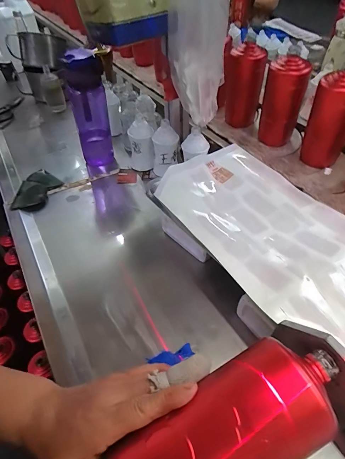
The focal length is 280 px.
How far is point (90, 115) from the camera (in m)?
0.585
